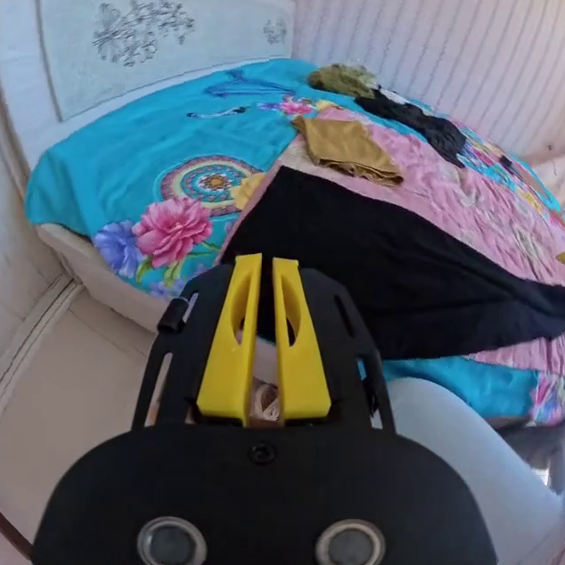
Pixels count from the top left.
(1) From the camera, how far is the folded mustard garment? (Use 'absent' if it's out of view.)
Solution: Roughly 712 mm.
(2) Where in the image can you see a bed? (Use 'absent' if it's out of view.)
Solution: (108, 152)
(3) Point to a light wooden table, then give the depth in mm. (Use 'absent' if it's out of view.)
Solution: absent
